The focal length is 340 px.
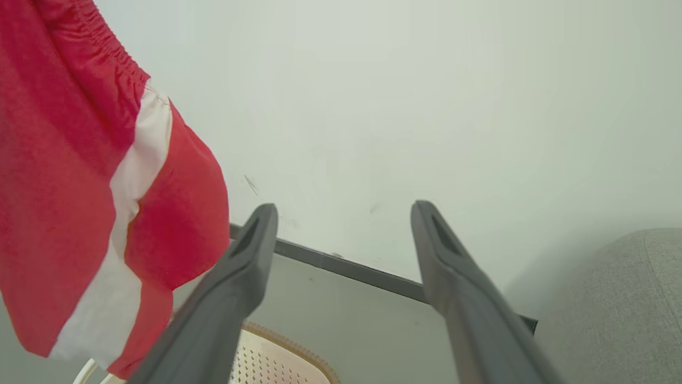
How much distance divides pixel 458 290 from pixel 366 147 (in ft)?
1.51

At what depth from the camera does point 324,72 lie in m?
0.48

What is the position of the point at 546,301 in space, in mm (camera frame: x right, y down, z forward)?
(335, 178, 548)

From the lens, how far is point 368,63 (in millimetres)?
451

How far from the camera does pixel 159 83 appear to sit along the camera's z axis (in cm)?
61.1

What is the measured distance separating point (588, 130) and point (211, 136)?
58.8cm

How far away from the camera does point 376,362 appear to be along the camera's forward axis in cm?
56.7

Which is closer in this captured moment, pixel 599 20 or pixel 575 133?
pixel 599 20

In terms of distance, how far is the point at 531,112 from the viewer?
408mm

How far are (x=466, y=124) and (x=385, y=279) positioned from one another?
1.140ft

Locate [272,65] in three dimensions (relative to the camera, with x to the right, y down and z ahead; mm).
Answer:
(-103, -191, 508)

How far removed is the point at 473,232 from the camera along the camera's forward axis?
0.53 metres

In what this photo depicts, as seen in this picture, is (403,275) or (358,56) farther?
(403,275)

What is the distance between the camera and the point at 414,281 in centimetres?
64.2

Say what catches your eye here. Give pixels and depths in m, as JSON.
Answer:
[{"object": "grey sofa", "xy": [675, 338], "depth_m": 0.258}]

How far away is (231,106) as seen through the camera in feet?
1.91

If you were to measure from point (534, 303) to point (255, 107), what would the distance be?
1.862 ft

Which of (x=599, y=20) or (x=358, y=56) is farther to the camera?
(x=358, y=56)
